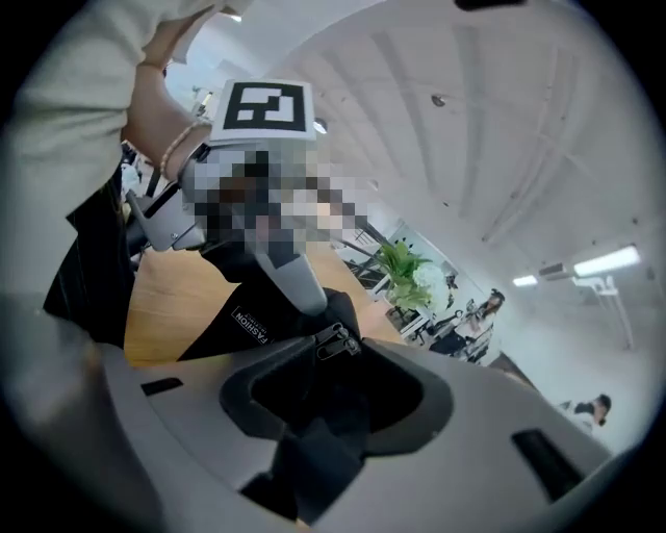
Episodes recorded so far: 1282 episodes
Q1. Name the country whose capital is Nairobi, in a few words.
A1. Kenya, in East Africa

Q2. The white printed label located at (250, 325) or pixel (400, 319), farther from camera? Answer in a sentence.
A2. My answer is pixel (400, 319).

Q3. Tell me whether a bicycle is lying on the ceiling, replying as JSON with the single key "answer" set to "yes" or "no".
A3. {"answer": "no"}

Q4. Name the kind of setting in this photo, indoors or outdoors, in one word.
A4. Indoors

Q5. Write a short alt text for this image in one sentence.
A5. A fisheye view shows an arm wearing a beaded bracelet beside a device with a black-and-white square marker, with a leafy green plant in the background.

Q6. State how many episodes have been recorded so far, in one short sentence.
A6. So far, 1282 episodes have been recorded.

